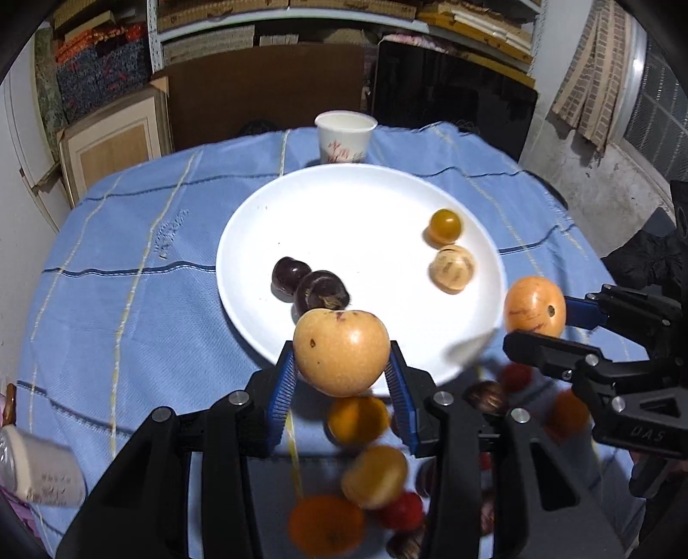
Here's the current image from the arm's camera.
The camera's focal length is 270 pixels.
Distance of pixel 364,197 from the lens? 11.5 inches.
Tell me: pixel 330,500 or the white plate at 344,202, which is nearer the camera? Pixel 330,500.
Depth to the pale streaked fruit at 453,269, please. 8.2 inches.
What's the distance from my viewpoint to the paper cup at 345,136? 10.3 inches.
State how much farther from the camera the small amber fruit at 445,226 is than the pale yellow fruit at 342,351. 5.8 inches.
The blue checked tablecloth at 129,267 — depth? 8.7 inches.
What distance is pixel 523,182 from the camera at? 15.0 inches.
